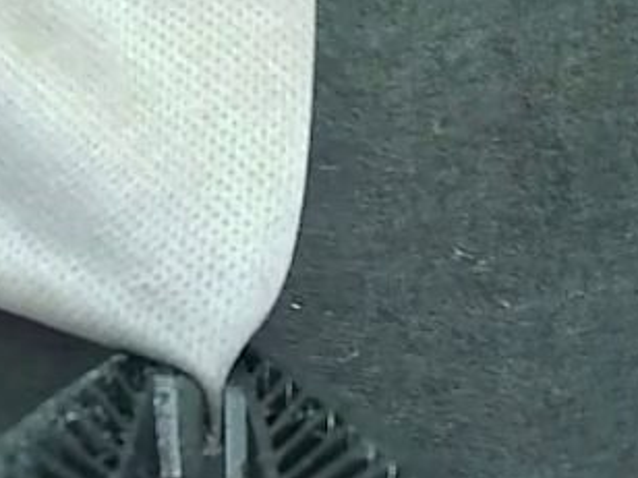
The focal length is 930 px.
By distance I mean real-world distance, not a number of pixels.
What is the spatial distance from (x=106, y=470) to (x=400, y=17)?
0.11 meters

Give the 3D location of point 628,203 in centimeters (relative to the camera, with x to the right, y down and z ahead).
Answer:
(6.4, -0.7, 19.7)

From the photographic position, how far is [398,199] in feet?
0.64

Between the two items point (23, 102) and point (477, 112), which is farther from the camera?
point (477, 112)

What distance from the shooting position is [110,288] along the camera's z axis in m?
0.14

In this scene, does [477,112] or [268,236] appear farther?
[477,112]

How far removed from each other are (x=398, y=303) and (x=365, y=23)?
0.06 meters

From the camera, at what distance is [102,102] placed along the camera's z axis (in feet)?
0.47

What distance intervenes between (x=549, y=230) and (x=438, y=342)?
34 millimetres

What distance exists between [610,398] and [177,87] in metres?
0.13

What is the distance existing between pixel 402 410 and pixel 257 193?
87 mm

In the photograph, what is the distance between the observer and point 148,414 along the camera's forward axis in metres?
0.12

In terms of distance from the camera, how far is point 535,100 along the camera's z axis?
18.9cm

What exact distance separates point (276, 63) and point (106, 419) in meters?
0.06

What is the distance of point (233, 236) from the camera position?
14.0 cm

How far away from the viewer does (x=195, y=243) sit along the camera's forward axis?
139 millimetres

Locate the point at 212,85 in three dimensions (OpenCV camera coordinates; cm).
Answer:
(-1.6, -2.4, 14.3)

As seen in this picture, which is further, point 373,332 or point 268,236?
point 373,332

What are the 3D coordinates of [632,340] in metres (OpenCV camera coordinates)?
(0.068, 0.022, 0.208)

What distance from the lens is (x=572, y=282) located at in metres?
0.20

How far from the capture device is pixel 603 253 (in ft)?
0.66
